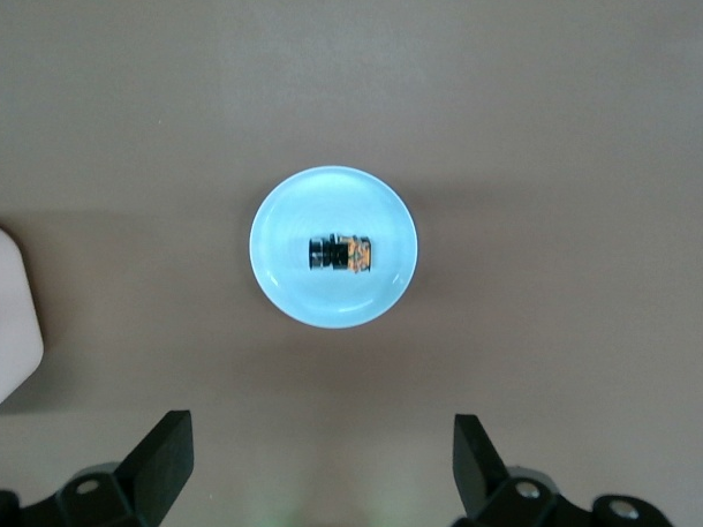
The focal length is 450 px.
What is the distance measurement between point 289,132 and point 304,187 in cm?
6.0

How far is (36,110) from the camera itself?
0.465m

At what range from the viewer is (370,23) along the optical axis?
0.442 m

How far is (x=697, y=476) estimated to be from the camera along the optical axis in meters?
0.615

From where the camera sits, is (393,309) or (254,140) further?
(393,309)

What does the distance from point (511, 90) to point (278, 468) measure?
0.551 m

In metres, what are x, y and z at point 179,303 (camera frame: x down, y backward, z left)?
(0.048, -0.532, 0.205)

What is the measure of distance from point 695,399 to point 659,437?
2.73 inches

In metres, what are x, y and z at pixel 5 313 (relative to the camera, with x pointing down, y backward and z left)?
(0.052, -0.464, 0.360)

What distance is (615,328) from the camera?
54.5cm

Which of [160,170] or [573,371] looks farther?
[573,371]

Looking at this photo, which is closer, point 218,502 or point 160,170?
point 160,170

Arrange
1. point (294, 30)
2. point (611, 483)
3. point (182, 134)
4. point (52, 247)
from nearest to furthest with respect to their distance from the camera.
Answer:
point (294, 30) < point (182, 134) < point (52, 247) < point (611, 483)

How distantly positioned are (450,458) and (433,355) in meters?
0.160

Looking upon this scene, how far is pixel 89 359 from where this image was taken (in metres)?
0.554

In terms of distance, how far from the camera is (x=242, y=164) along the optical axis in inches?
19.05

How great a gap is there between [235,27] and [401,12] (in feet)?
0.544

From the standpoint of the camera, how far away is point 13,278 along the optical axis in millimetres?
483

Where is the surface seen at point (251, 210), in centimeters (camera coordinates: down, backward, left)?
(-5.9, -50.0, 11.1)

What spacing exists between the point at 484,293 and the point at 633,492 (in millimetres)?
388

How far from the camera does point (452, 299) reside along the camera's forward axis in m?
0.533

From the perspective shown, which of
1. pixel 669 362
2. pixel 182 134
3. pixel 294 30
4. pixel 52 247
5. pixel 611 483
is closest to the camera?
pixel 294 30

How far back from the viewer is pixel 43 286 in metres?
0.525
